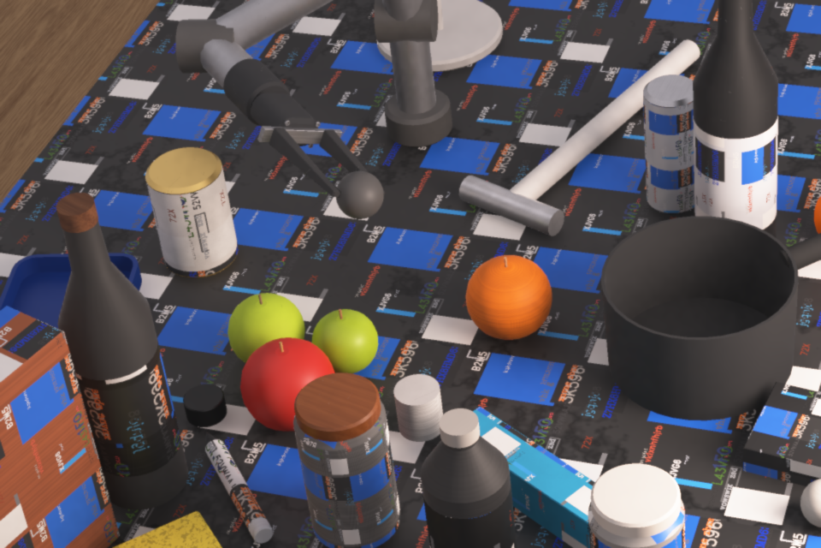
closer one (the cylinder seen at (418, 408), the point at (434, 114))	The cylinder seen at (418, 408)
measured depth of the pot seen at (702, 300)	1.88 m
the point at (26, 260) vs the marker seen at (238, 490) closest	The marker seen at (238, 490)
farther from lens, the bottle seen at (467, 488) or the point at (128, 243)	The point at (128, 243)
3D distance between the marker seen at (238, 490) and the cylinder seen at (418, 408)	0.17 m
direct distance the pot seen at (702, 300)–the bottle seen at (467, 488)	0.43 m
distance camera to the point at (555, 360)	1.84 m
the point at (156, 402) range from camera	1.69 m
